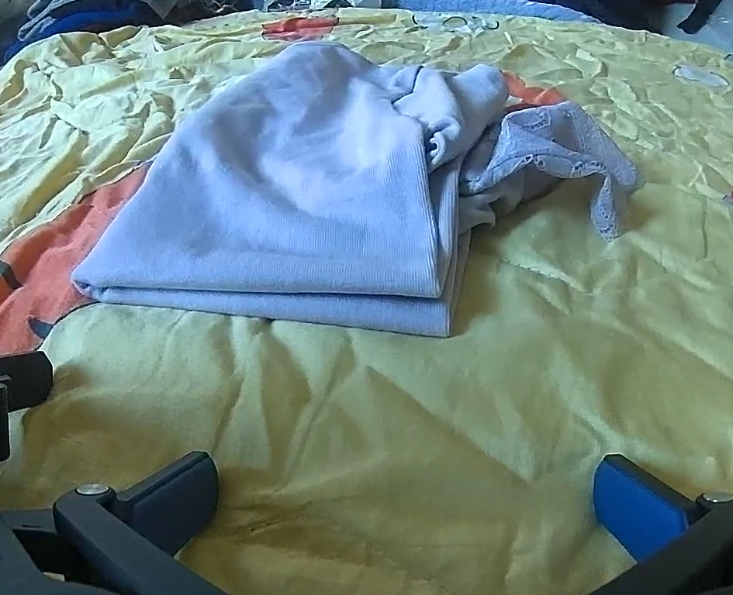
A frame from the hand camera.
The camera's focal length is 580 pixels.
> What distance is the spot at <253, 218> from the camera at?
Roughly 8.7 inches.
> Hey, which is nearer the camera, the light blue garment at <294, 201> or the yellow carrot-print bedspread at <689, 349>?
The yellow carrot-print bedspread.
> I want to know how far the spot at <547, 178> is from the camera.
Roughly 9.6 inches.
> Which one is deeper in the image, the spot at <237, 480> or the spot at <323, 184>?
The spot at <323, 184>.
